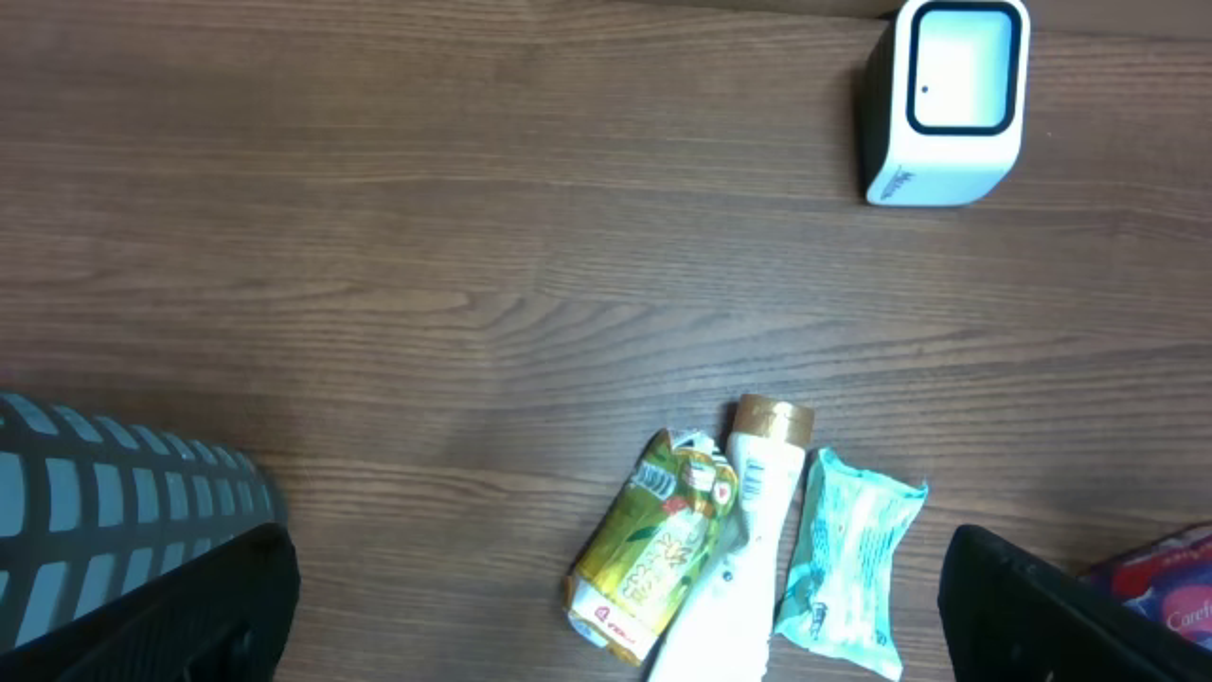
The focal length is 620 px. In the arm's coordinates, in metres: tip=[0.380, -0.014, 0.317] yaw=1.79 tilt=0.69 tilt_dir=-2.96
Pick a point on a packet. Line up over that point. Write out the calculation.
Packet: at (637, 569)
Where the gripper would land: (589, 506)
Offset right in the picture ≈ 0.029 m
Offset up in the picture ≈ -0.035 m
Picture right, in the arm's axes = (cos(yaw), sin(yaw)) = (cos(1.79), sin(1.79)) = (-0.217, 0.976)
Picture up, in the arm's axes = (-sin(yaw), cos(yaw)) = (-0.976, -0.217)
Move = offset right · picture right + offset up · picture up = 0.029 · (-0.217, 0.976) + (-0.035) · (-0.976, -0.217) = (0.028, 0.036) m
Target = tip + move = (0.380, -0.014) + (0.028, 0.036) = (0.408, 0.022) m
Distance to move = √(0.028² + 0.036²) = 0.046 m
Already lined up (within 0.02 m)? 0.046 ≥ 0.02, so no
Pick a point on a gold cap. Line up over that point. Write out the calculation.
Gold cap: at (777, 419)
Where the gripper would land: (589, 506)
Offset right in the picture ≈ 0.113 m
Offset up in the picture ≈ 0.054 m
Picture right, in the arm's axes = (cos(yaw), sin(yaw)) = (cos(1.79), sin(1.79)) = (-0.217, 0.976)
Picture up, in the arm's axes = (-sin(yaw), cos(yaw)) = (-0.976, -0.217)
Move = offset right · picture right + offset up · picture up = 0.113 · (-0.217, 0.976) + 0.054 · (-0.976, -0.217) = (-0.077, 0.099) m
Target = tip + move = (0.380, -0.014) + (-0.077, 0.099) = (0.303, 0.085) m
Distance to move = √((-0.077)² + 0.099²) = 0.125 m
Already lined up (within 0.02 m)? 0.125 ≥ 0.02, so no
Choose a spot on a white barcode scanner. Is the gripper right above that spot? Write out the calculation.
White barcode scanner: at (944, 78)
Where the gripper would land: (589, 506)
Offset right in the picture ≈ 0.227 m
Offset up in the picture ≈ 0.276 m
Picture right, in the arm's axes = (cos(yaw), sin(yaw)) = (cos(1.79), sin(1.79)) = (-0.217, 0.976)
Picture up, in the arm's axes = (-sin(yaw), cos(yaw)) = (-0.976, -0.217)
Move = offset right · picture right + offset up · picture up = 0.227 · (-0.217, 0.976) + 0.276 · (-0.976, -0.217) = (-0.319, 0.162) m
Target = tip + move = (0.380, -0.014) + (-0.319, 0.162) = (0.061, 0.148) m
Distance to move = √((-0.319)² + 0.162²) = 0.358 m
Lined up (within 0.02 m)? 0.358 ≥ 0.02, so no
